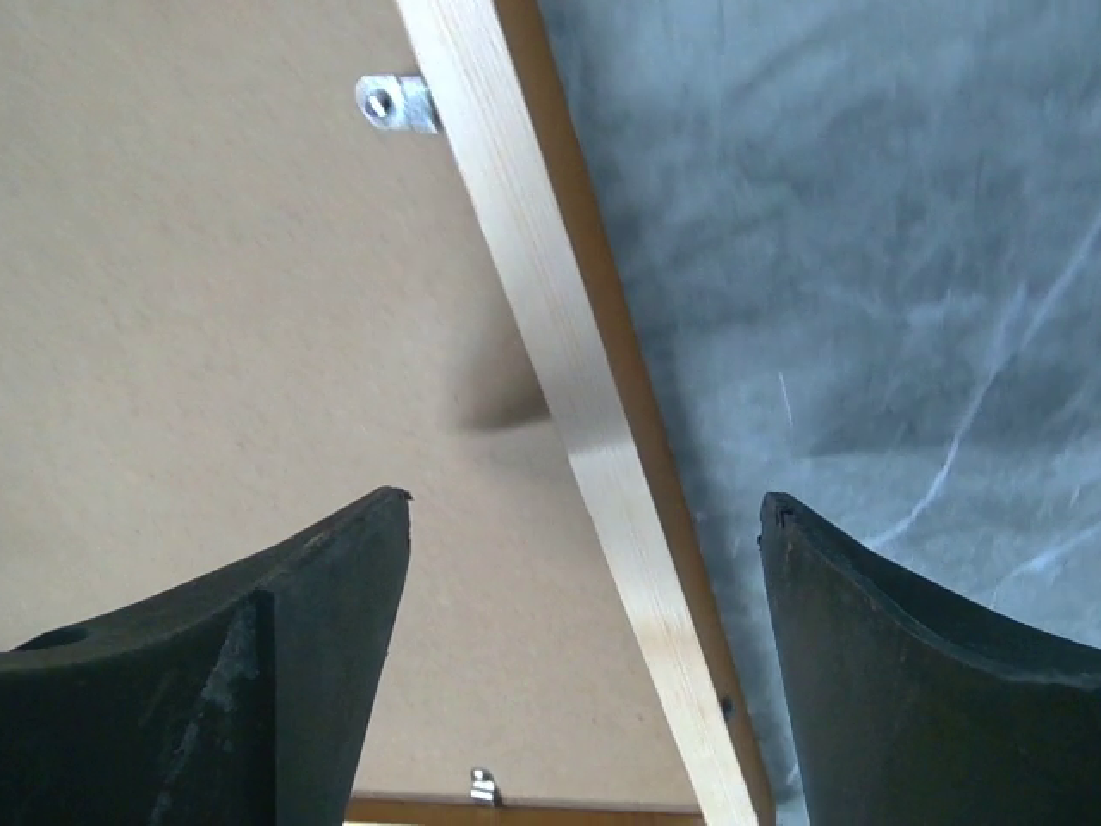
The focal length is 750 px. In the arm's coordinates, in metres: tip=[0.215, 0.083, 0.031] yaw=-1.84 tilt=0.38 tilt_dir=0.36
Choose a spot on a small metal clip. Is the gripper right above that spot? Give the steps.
Small metal clip: at (482, 782)
Where the gripper would land: (587, 490)
Error right in the image ~ -0.042 m
Error up in the image ~ -0.138 m
Image right, in the arm's axes = (cos(yaw), sin(yaw)) = (cos(-1.84), sin(-1.84)) = (-0.266, -0.964)
Image up, in the arm's axes = (-sin(yaw), cos(yaw)) = (0.964, -0.266)
Move = error right * image right + error up * image up = -0.042 * (-0.266, -0.964) + (-0.138) * (0.964, -0.266) = (-0.122, 0.077) m
New position = tip + move = (0.215, 0.083) + (-0.122, 0.077) = (0.093, 0.160) m
Distance to move = sqrt((-0.122)**2 + 0.077**2) = 0.144 m
Lined up (within 0.02 m)? 0.144 >= 0.02, so no
